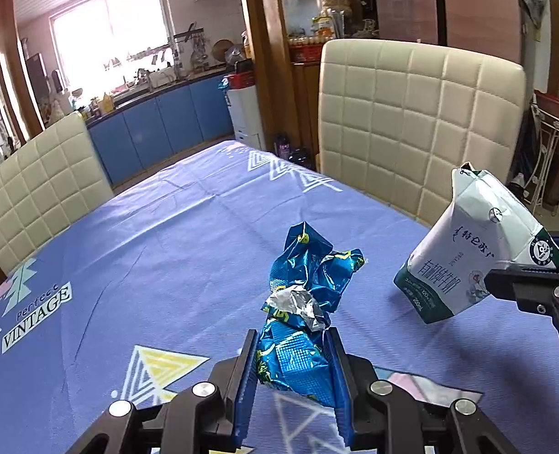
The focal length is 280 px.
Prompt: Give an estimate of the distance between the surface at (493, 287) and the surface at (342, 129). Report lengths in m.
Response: ~0.480 meters

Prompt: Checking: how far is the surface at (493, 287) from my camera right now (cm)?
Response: ~11.0 centimeters

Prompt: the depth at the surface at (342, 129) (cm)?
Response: ~53.4 centimeters

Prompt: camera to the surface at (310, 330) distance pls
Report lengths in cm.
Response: ~10.3 centimeters

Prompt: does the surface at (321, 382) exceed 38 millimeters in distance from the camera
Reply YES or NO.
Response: YES

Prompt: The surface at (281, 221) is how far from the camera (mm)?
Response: ~323 millimeters

